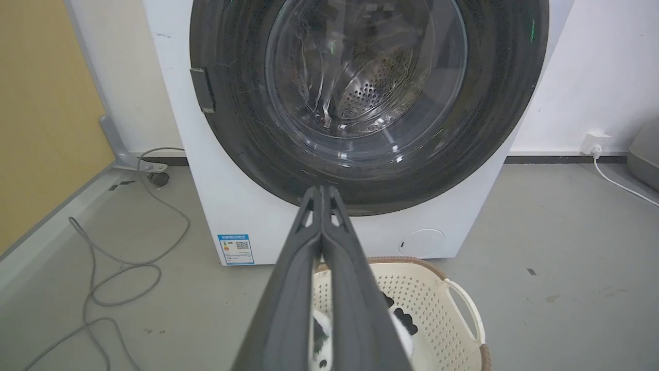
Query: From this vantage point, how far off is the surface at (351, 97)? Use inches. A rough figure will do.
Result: 18
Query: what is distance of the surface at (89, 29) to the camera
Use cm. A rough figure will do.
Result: 76
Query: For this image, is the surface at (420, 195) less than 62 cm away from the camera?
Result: yes
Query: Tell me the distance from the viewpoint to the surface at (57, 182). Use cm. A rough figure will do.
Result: 72
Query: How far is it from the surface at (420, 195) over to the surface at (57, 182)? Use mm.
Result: 1012
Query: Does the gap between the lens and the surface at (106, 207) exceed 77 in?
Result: no
